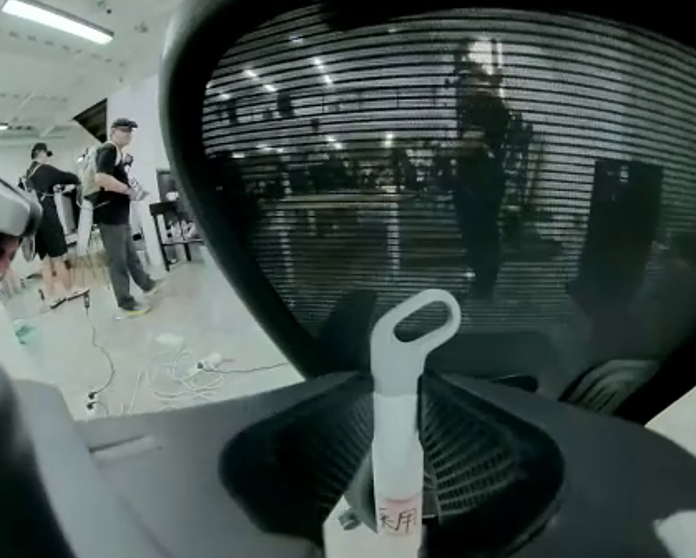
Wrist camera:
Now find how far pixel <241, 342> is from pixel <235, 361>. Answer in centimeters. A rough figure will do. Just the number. 19
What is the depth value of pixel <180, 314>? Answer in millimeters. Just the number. 2038
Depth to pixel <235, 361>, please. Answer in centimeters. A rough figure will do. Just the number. 146
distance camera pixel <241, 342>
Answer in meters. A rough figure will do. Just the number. 1.63
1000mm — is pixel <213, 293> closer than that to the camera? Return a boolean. False
